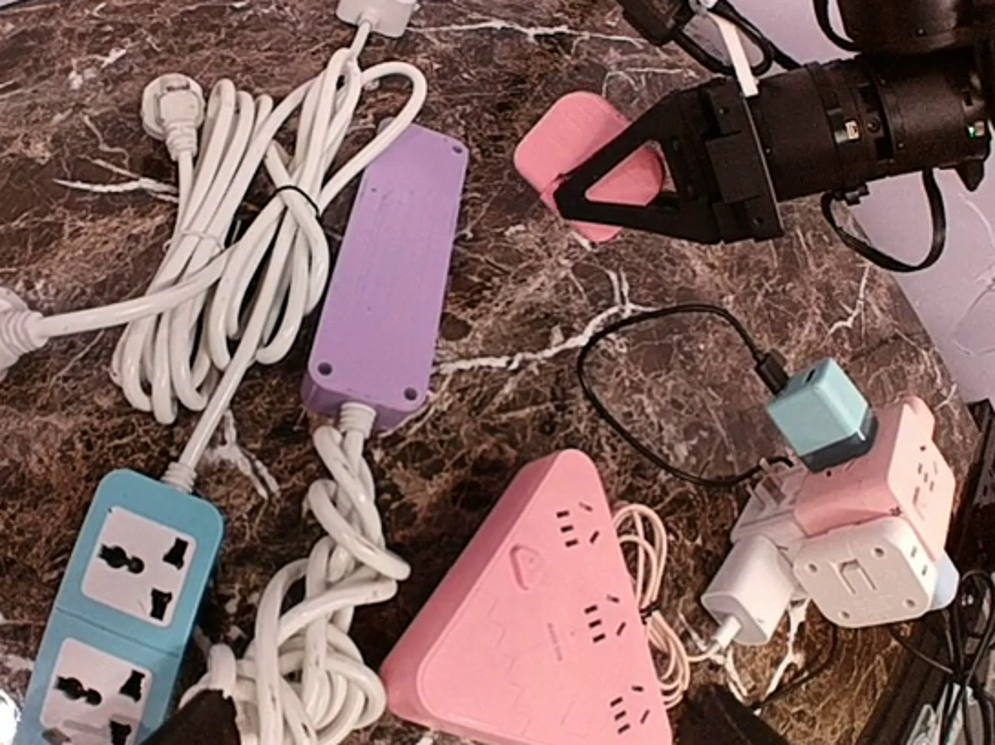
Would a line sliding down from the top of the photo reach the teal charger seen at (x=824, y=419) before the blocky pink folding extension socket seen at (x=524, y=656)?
Yes
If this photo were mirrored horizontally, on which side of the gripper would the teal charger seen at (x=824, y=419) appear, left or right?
Left
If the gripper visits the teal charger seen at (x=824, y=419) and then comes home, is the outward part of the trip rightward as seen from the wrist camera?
Yes
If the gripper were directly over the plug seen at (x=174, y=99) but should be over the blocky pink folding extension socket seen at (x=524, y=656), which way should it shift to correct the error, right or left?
Right
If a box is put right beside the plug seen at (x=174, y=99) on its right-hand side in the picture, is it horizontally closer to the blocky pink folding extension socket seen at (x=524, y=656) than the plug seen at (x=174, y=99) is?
Yes
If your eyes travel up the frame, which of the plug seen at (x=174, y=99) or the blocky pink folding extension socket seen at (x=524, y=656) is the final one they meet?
The plug
